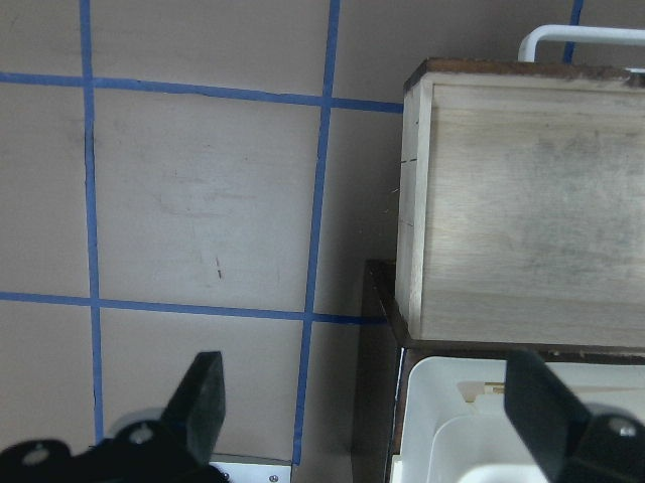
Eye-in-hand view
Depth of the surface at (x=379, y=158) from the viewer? 50 centimetres.
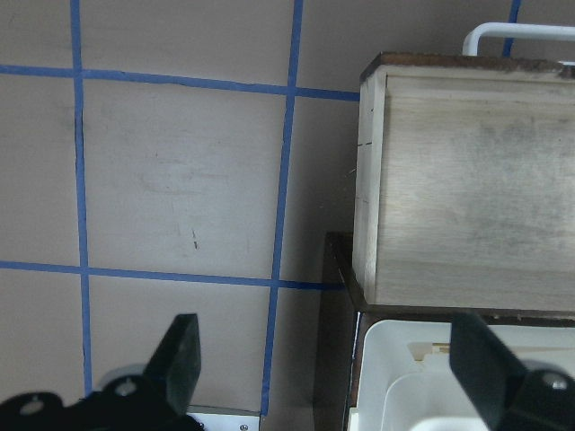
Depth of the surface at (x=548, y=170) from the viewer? 39 centimetres.
